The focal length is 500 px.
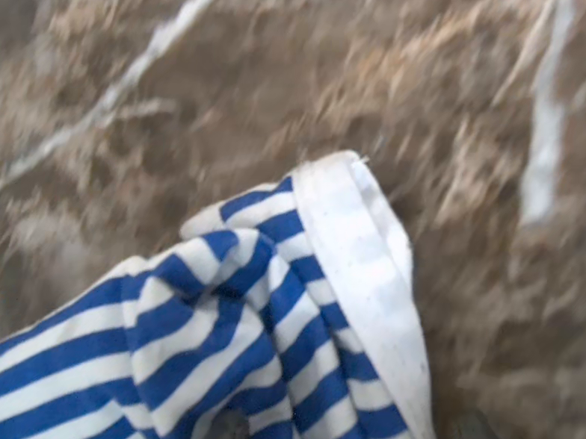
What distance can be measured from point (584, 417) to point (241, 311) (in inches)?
2.57

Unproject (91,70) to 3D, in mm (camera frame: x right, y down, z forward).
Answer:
(-54, -39, 141)

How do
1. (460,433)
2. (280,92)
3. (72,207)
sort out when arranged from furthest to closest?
(72,207)
(280,92)
(460,433)

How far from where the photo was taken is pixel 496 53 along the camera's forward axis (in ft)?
0.308

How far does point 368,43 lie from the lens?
10.6 centimetres

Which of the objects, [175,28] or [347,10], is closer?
[347,10]

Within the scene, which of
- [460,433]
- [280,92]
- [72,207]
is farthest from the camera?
[72,207]

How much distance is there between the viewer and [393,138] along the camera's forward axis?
10.4 centimetres

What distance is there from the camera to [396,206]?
0.105 m

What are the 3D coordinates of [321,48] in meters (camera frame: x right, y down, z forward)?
(0.007, -0.037, 0.111)

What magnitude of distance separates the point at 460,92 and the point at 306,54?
3.6cm

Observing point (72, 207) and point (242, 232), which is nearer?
point (242, 232)

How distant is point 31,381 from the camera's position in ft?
0.381

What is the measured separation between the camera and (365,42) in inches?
4.18

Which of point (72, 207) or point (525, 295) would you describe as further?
point (72, 207)

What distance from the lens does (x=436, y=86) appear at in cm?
10.0

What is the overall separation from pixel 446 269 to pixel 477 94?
34mm

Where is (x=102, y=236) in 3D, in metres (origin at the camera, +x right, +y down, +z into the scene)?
(-0.049, 0.003, 0.141)

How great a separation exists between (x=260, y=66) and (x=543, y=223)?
71 millimetres

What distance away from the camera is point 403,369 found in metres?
0.094

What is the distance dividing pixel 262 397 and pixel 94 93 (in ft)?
0.297

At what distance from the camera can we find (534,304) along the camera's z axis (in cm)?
9.3
